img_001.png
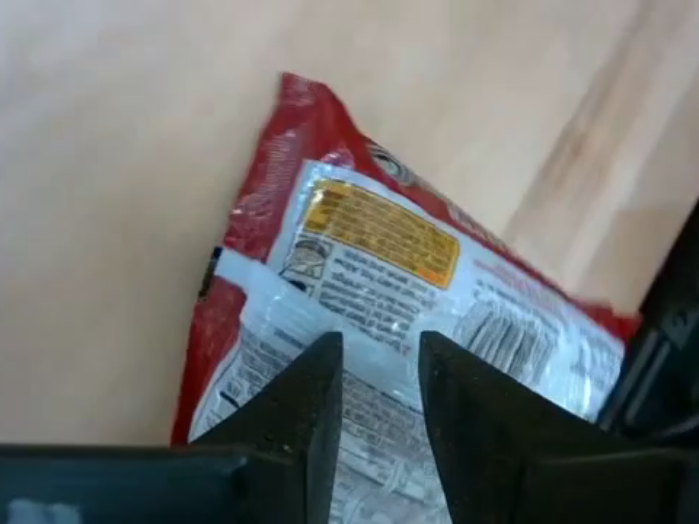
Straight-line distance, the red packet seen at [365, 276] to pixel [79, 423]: 8.1 centimeters.
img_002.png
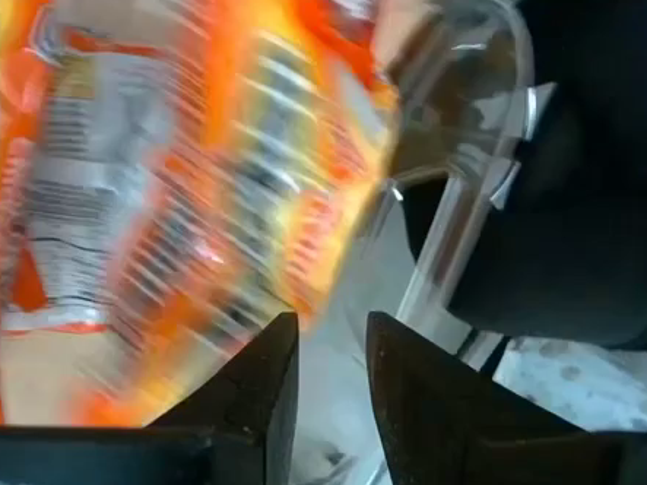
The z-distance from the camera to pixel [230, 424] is 5.8 centimeters.
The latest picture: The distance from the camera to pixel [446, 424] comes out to 6.4 centimeters.
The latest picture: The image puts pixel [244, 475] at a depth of 4.6 centimeters.
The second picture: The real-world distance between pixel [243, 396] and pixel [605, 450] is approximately 4.4 centimeters.
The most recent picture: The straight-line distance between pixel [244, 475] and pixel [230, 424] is 1.2 centimeters.
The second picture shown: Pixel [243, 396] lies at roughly 6.5 centimeters from the camera.
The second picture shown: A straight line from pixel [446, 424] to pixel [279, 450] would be 2.5 centimeters long.
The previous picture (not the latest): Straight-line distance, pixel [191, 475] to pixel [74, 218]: 9.3 centimeters.
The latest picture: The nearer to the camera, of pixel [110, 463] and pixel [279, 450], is pixel [110, 463].
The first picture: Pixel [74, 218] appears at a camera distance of 10.8 centimeters.
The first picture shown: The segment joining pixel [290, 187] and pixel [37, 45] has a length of 6.2 centimeters.
